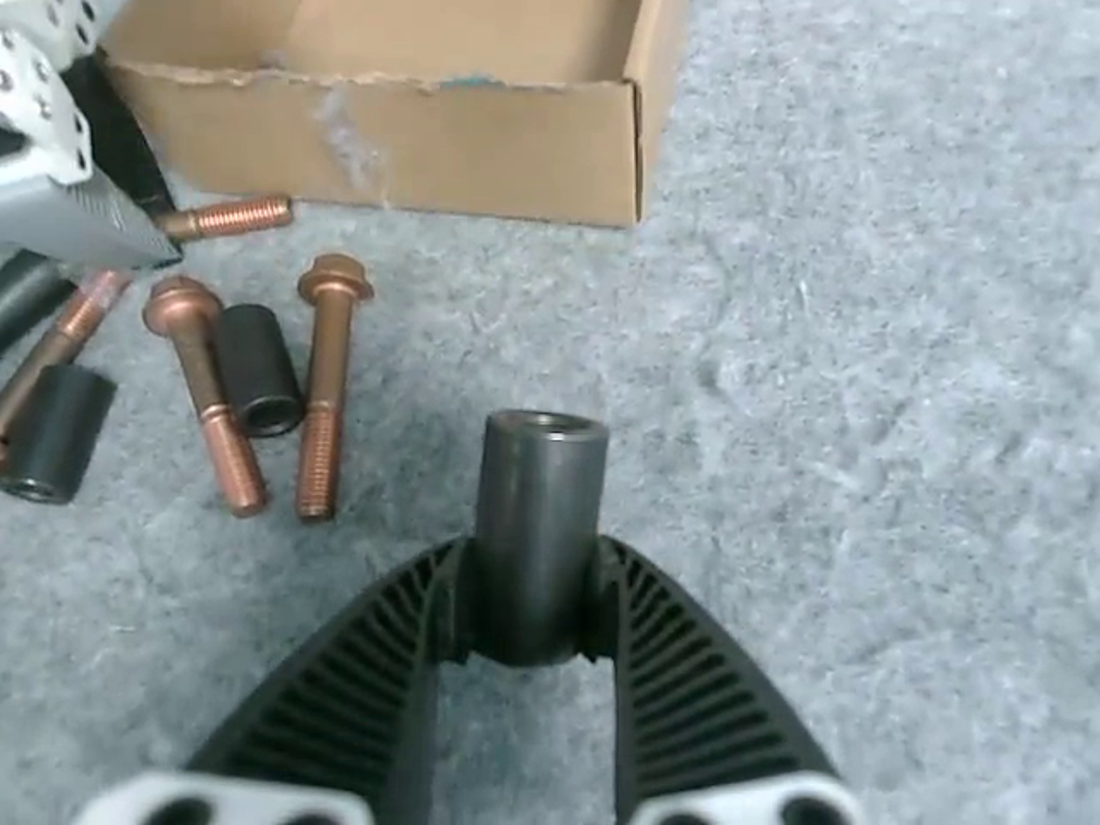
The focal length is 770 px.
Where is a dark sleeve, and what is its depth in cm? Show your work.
Pixel: (540, 488)
Edges: (474, 532), (594, 545)
Size in the image = sqrt((594 - 474)**2 + (545 - 532)**2) = 121 px
Actual size ~ 1.9 cm
Depth = focal length * actual size / size in the image = 770 * 1.9 / 121 = 12.1 cm
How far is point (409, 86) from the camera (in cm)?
19.4
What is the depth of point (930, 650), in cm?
16.8
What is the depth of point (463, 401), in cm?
20.9
